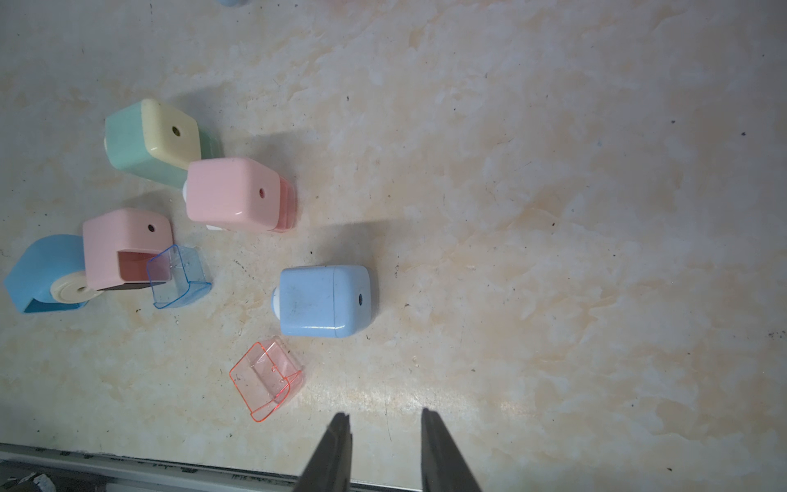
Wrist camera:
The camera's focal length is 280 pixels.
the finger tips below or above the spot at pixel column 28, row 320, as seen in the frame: below
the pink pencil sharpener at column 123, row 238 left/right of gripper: left
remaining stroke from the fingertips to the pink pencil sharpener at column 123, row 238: 8 inches
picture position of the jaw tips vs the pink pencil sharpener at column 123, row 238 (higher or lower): lower
